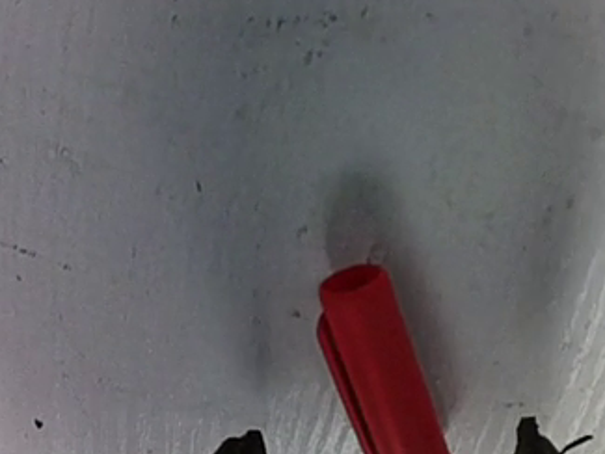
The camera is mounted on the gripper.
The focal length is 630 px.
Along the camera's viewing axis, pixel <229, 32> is 9.3 centimeters out.
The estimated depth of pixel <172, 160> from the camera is 9.9 centimeters.
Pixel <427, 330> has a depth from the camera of 10.7 centimeters.
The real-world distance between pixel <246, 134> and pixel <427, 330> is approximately 4.5 centimeters.
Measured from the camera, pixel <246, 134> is 9.7 centimeters away.
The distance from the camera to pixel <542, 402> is 11.1 centimeters.
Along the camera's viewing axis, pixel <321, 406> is 11.2 centimeters out.
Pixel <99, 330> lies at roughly 11.0 centimeters from the camera.
